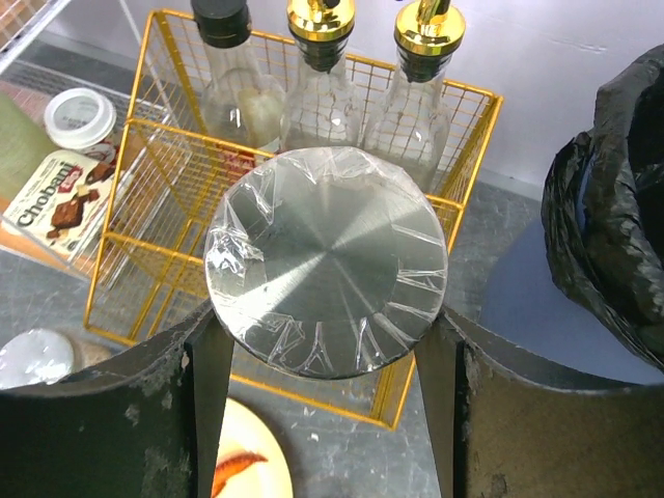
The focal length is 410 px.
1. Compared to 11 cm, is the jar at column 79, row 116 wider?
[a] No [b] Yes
a
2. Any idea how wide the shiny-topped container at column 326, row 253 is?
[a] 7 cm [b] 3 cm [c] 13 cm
a
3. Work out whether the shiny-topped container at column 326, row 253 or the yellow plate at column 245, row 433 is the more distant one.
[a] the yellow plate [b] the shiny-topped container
a
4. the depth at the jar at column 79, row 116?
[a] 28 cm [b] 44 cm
b
